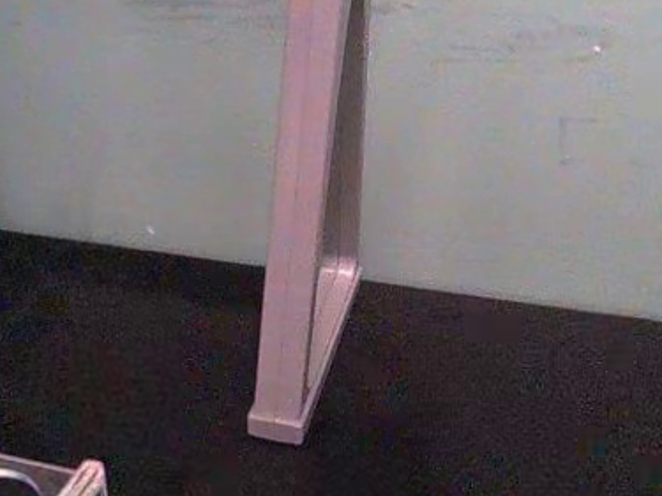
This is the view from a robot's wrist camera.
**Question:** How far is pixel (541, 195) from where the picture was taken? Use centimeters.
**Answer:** About 42.7 centimeters.

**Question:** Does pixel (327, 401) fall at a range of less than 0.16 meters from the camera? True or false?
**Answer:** False.

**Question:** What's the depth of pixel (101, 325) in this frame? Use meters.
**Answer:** It's about 0.382 meters away.

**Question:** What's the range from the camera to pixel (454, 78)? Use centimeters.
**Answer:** Looks like 41.0 centimeters.

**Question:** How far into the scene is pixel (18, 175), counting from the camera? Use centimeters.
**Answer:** 48.3 centimeters.

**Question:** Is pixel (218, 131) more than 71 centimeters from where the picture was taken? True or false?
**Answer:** False.

